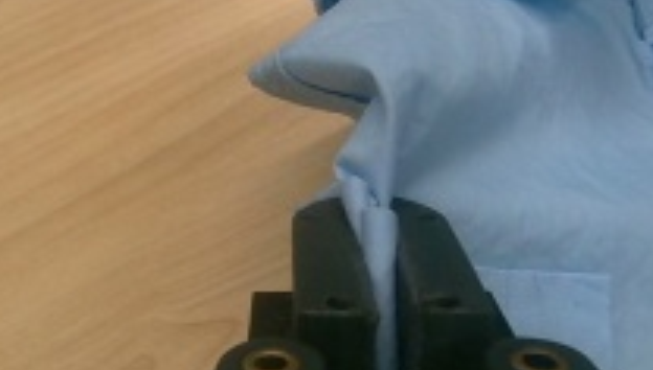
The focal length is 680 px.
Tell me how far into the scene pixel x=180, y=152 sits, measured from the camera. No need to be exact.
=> Approx. 23 centimeters.
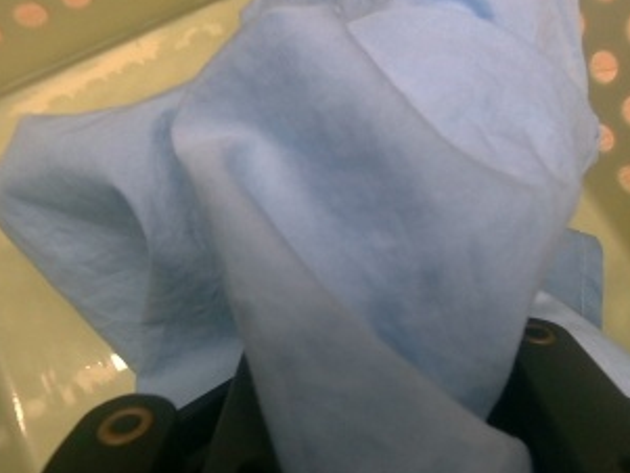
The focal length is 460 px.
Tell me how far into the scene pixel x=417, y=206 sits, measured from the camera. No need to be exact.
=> Approx. 6 centimeters.
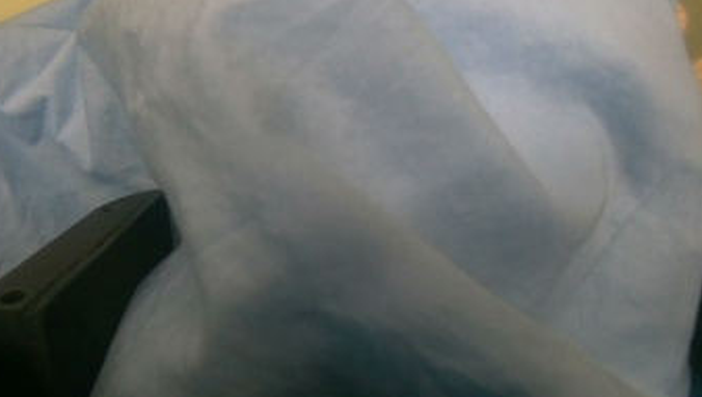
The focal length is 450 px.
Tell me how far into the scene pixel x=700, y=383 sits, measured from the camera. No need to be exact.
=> Approx. 8 centimeters.
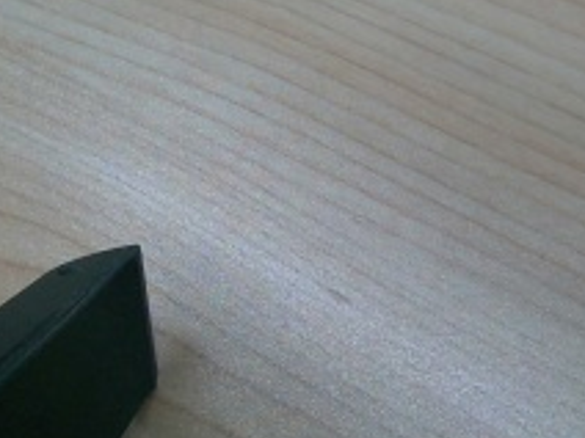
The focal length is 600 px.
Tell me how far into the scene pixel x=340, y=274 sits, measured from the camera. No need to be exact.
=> Approx. 10 centimeters.
